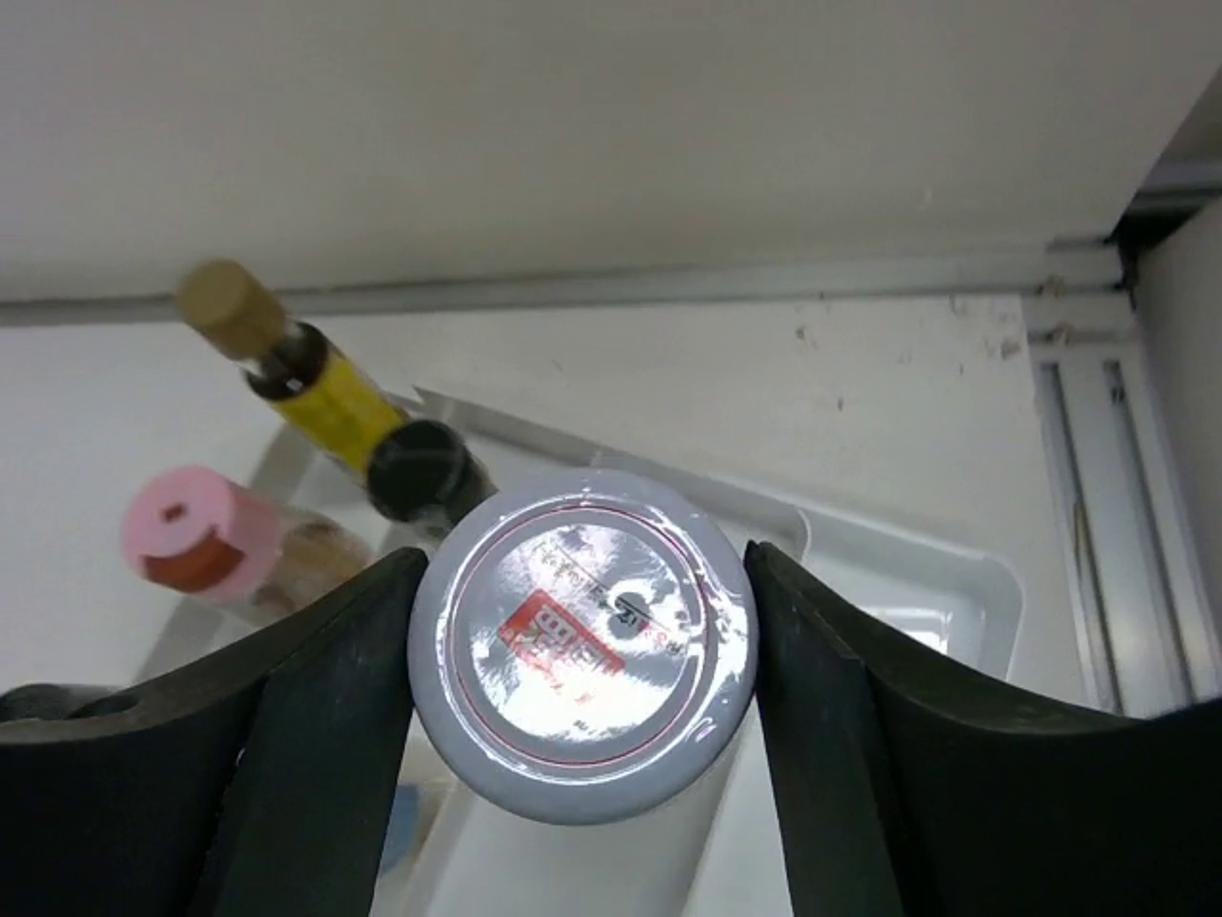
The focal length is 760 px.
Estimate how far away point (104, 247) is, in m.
0.441
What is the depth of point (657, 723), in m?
0.121
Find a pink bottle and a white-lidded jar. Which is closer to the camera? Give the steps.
Pink bottle: at (210, 539), depth ≈ 27.6 cm
White-lidded jar: at (583, 639), depth ≈ 12.6 cm
Compare the depths: 12.6 < 27.6
Answer: white-lidded jar
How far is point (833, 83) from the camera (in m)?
0.316
